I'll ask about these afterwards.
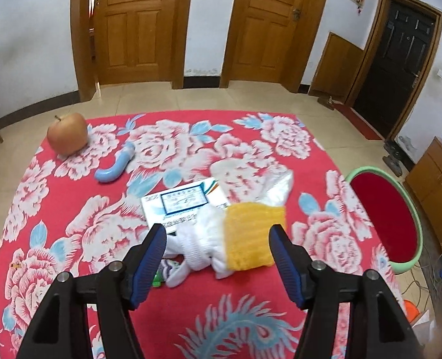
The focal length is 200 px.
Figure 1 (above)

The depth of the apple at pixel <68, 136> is 215 millimetres.
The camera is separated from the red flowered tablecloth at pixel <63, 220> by 176 millimetres.
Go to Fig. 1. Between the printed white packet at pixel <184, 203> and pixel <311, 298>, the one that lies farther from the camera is the printed white packet at pixel <184, 203>.
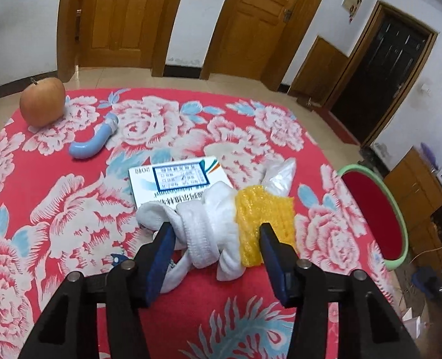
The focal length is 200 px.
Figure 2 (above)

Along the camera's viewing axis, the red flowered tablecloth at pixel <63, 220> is 125 millimetres out.
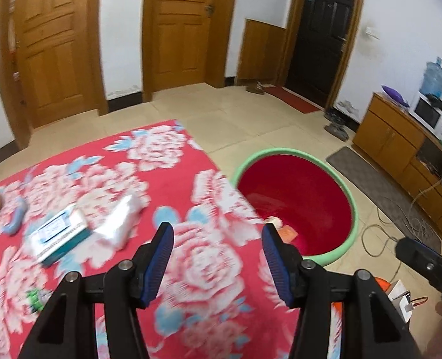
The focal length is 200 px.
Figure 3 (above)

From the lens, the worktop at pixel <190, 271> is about 197 millimetres away.
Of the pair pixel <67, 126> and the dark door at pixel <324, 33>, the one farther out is the dark door at pixel <324, 33>.
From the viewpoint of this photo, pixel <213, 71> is 2053 millimetres away.
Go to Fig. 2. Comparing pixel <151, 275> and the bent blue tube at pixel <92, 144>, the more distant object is the bent blue tube at pixel <92, 144>.
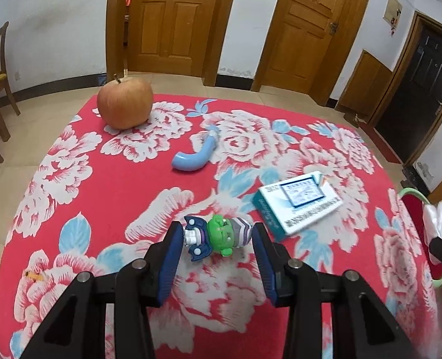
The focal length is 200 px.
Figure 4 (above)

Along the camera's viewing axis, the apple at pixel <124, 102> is 184 millimetres out.
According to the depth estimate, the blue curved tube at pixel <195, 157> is 187 millimetres from the camera.
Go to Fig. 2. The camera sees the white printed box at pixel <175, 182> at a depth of 163 millimetres.
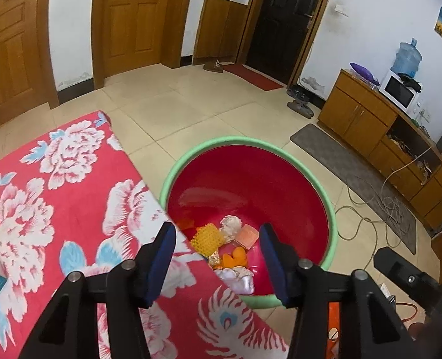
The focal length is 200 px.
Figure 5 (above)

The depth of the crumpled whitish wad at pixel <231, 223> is 436 millimetres.
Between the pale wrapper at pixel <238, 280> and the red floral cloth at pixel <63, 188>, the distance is 327 millimetres.
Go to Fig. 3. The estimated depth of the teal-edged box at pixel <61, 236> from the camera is 174 millimetres.
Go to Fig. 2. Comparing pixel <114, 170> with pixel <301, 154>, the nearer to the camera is pixel <114, 170>.
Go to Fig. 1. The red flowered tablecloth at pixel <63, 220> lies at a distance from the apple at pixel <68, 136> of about 123 millimetres.
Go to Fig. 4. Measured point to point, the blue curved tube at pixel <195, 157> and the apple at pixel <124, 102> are 101 millimetres apart.
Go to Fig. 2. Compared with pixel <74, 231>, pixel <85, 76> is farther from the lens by 1124 millimetres.
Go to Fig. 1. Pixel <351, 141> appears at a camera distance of 1545 millimetres.
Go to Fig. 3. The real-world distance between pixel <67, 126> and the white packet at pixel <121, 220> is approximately 1796 millimetres.
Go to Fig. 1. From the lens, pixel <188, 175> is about 253 millimetres away.
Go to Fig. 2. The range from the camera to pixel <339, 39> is 1629 millimetres.
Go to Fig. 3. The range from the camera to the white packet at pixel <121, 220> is 202 millimetres.
